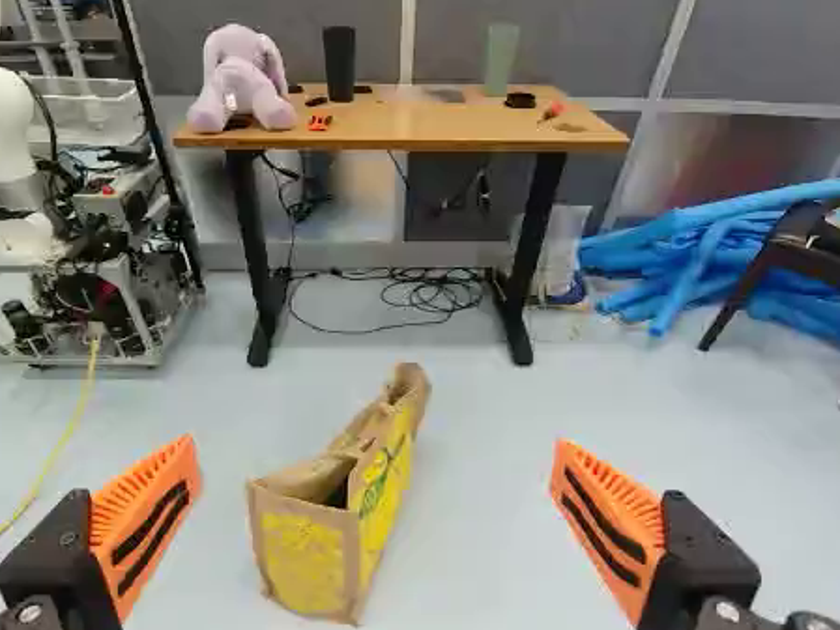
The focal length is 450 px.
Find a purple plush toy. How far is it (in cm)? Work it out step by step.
Location: (240, 77)
Endpoints: (239, 24), (242, 116)
Span in pixels = sqrt((242 - 239)^2 + (116 - 24)^2) = 92 px
Actual span ≈ 21.1 cm
Depth = focal length * actual span / span in pixels = 450 * 21.1 / 92 = 103.2 cm
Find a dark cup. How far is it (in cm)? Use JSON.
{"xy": [339, 62], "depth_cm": 117.1}
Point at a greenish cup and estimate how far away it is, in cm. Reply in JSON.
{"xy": [500, 58], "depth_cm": 130.8}
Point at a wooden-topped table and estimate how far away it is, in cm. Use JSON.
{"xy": [414, 126], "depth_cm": 108.5}
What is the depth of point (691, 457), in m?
1.203
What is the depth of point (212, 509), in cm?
108.6
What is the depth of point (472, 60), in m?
1.449
